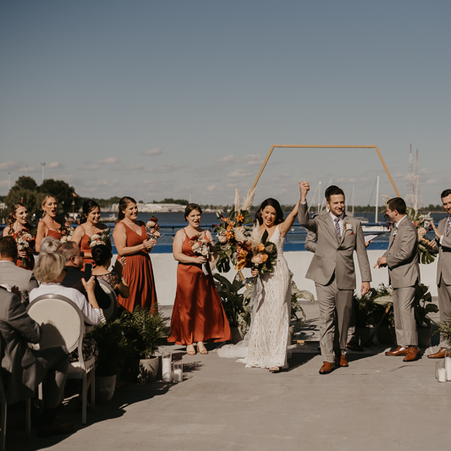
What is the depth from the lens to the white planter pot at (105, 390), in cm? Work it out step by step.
Edge pixels: (106, 376), (106, 403)
True span parallel to the image plane ≈ 24.7 cm
Span in pixels = 403 − 376 = 27 px
Focal length ≈ 560 px
Distance = focal length × true span / span in pixels = 560 × 24.7 / 27 = 512.3 cm
